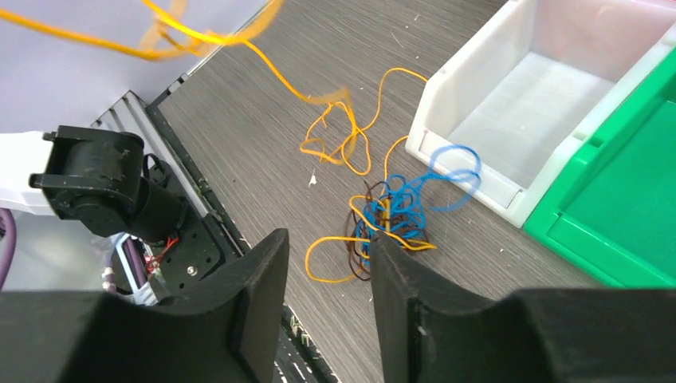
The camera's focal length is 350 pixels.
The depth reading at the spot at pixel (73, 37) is 20.0 in.
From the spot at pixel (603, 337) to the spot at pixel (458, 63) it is 11.4 in.
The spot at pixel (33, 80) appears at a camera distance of 20.1 in.
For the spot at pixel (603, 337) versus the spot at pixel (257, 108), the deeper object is the spot at pixel (257, 108).
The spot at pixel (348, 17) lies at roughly 18.7 in from the camera.
